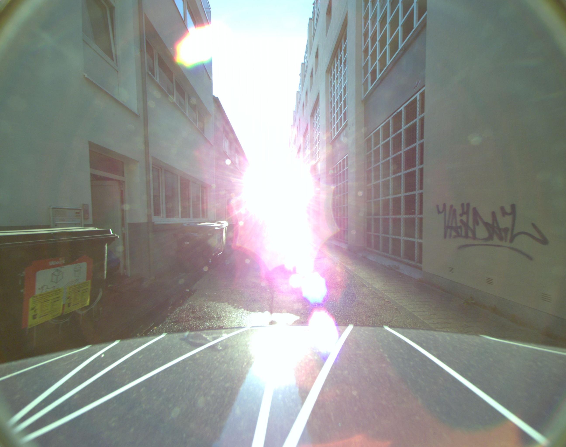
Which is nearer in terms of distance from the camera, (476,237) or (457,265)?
(476,237)

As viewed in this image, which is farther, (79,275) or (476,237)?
(476,237)

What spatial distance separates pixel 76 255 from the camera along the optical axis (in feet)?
7.11

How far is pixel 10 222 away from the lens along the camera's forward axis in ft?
7.50

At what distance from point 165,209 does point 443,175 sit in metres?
7.17

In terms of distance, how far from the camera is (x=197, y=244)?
537 centimetres

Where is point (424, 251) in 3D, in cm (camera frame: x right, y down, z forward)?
(297, 54, 419)

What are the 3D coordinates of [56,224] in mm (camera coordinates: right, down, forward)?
(-3125, -21, 2726)

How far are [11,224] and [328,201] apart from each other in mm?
11583

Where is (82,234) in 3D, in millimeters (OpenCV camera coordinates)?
(-3143, 145, 3102)

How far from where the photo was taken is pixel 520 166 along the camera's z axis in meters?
2.50

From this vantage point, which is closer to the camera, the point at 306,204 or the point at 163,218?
the point at 163,218

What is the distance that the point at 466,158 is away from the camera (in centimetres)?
323

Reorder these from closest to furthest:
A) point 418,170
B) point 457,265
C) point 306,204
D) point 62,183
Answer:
point 62,183 → point 457,265 → point 418,170 → point 306,204

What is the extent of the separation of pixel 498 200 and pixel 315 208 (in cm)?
1897

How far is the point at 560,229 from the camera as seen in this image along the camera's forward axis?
2193mm

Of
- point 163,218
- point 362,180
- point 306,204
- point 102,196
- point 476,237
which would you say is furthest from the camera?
point 306,204

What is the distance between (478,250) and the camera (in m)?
3.08

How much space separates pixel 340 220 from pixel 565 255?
863 cm

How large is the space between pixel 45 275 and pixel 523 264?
537cm

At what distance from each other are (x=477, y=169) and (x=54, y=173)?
20.2 ft

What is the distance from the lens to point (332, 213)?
1213cm

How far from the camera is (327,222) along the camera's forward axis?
1223cm
